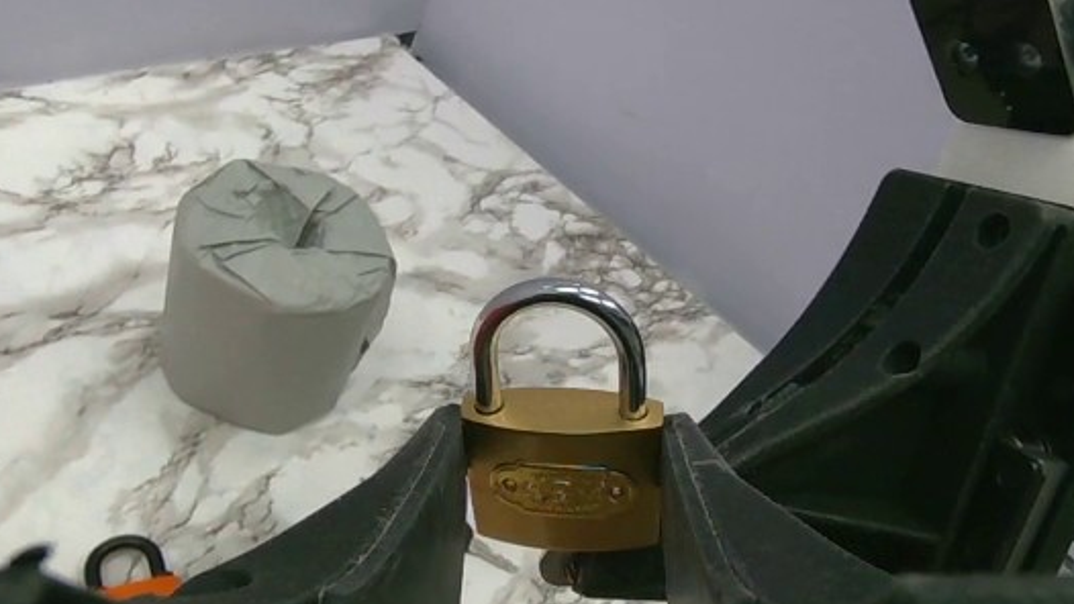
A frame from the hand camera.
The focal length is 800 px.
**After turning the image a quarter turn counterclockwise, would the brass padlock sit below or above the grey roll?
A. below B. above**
B. above

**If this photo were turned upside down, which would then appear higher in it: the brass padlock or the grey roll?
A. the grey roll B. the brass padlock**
B. the brass padlock

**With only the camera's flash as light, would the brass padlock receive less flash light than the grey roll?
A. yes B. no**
B. no

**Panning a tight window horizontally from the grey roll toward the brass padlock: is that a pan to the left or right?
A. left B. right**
B. right

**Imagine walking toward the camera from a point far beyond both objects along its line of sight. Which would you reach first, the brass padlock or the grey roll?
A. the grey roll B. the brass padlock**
A. the grey roll

